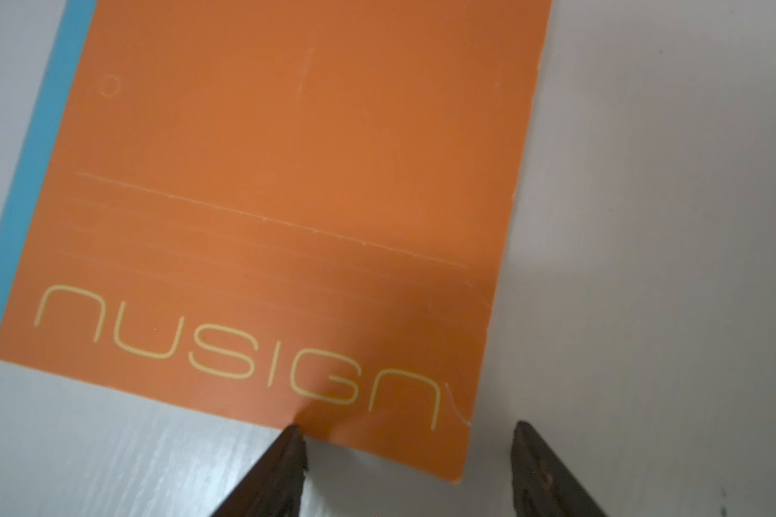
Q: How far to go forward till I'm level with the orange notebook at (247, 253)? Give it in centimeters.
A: roughly 2.7 centimeters
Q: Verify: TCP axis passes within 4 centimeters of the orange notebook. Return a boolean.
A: false
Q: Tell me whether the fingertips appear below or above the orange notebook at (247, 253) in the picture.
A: below
